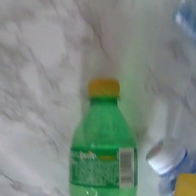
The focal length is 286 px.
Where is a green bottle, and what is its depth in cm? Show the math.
Position in the image: (102, 184)
Edge pixels: (69, 163), (137, 163)
Apparent size = 137 - 69 = 68 px
True size ≈ 5.7 cm
Distance from the camera = focal length × true size / apparent size = 286 × 5.7 / 68 = 24.0 cm
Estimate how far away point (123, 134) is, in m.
0.25
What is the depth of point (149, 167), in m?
0.28
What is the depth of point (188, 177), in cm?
8.7
